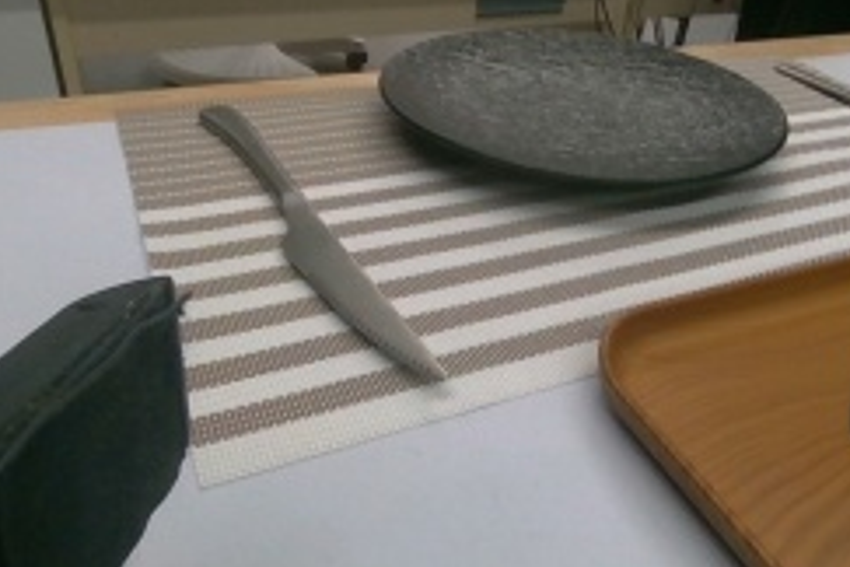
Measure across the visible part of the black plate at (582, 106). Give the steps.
True size ≈ 19.9 cm
Edges: (383, 77), (785, 135)
Size in pixels = √((785 − 383)² + (135 − 77)²) = 406 px
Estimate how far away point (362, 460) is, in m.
0.204
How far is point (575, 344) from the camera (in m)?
0.251
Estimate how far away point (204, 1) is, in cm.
134.4
